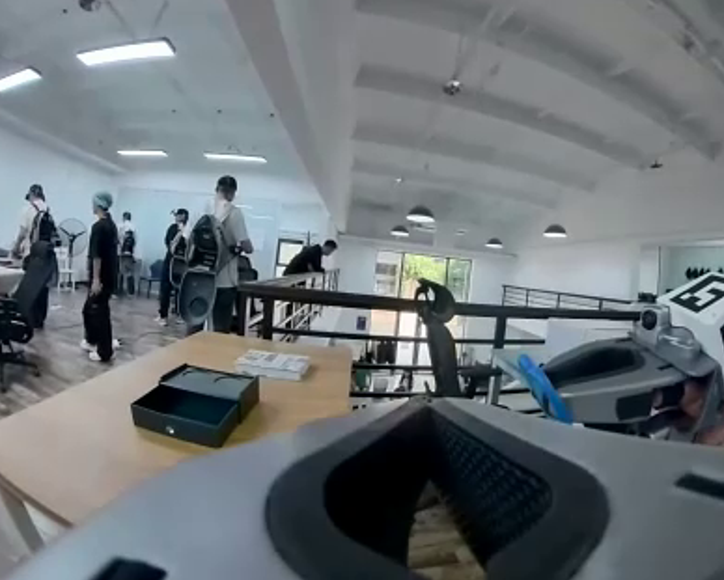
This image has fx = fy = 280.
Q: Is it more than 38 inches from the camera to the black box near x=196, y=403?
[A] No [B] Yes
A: [A]
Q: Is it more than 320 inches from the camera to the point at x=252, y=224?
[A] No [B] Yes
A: [A]
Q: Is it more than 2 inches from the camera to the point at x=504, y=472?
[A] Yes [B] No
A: [A]
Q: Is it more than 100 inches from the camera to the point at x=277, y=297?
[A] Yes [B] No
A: [B]
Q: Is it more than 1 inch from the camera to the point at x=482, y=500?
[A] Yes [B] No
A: [A]
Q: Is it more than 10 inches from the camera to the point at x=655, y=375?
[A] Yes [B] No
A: [B]
